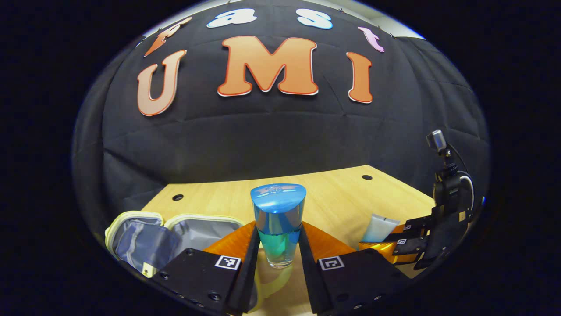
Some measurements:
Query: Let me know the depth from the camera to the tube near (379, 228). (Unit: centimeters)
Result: About 18.5 centimeters.
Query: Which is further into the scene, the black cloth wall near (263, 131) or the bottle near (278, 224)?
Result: The black cloth wall.
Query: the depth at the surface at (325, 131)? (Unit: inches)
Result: About 23.7 inches.
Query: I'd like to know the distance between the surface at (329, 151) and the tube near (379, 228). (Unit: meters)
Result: About 0.512 meters.
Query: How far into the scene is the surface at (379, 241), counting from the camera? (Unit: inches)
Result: About 6.9 inches.
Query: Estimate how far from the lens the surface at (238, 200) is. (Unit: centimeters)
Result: About 48.9 centimeters.
